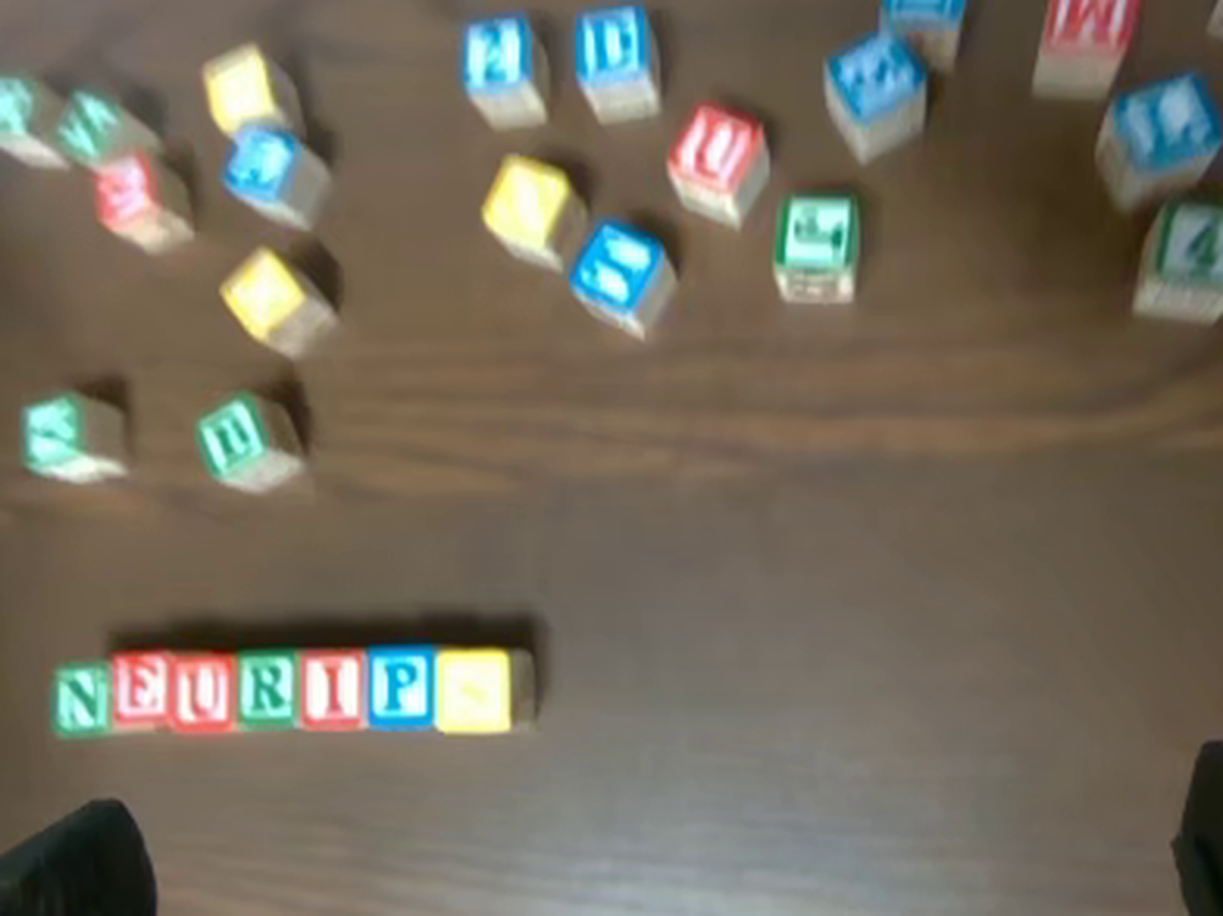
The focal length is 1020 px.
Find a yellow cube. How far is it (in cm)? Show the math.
Pixel: (536, 217)
Edge pixels: (516, 250), (557, 169)
Apparent size = √((557 − 516)² + (250 − 169)²) = 91 px
Actual size ≈ 3.7 cm
Distance from the camera = focal length × actual size ÷ apparent size = 1020 × 3.7 ÷ 91 = 41.5 cm
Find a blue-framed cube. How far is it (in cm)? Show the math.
Pixel: (620, 279)
Edge pixels: (580, 254), (666, 298)
Apparent size = √((666 − 580)² + (298 − 254)²) = 97 px
Actual size ≈ 3.9 cm
Distance from the camera = focal length × actual size ÷ apparent size = 1020 × 3.9 ÷ 97 = 41.0 cm
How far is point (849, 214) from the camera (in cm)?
38.6
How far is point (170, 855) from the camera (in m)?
0.45
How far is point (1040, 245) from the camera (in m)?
0.40
